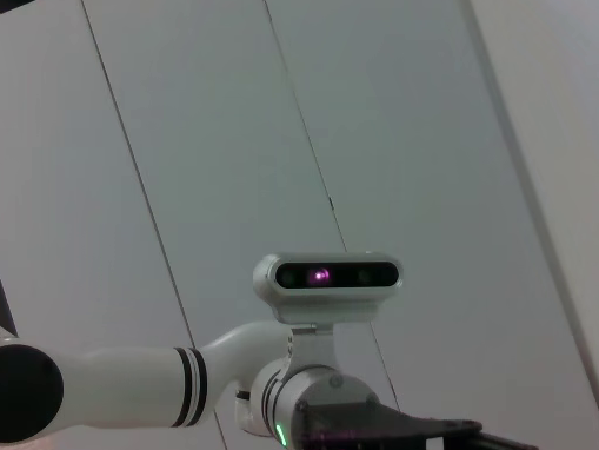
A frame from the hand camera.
distance from camera to the surface at (474, 79) in feet? Tell me briefly. -> I'd say 3.9 feet.
What's the as-the-crow-flies distance from the surface at (80, 156) to the surface at (135, 126) in feet? Tell me briefly. -> 0.4 feet or so.
camera to the surface at (135, 126) distance pls
(in feet) Tell me briefly. -> 4.4 feet or so.
Is the surface at (104, 305) in excess of 10 feet from the lens? (yes/no) -> no
Estimate depth: the surface at (80, 156). (in feet) Tell me briefly. -> 4.4 feet from the camera.
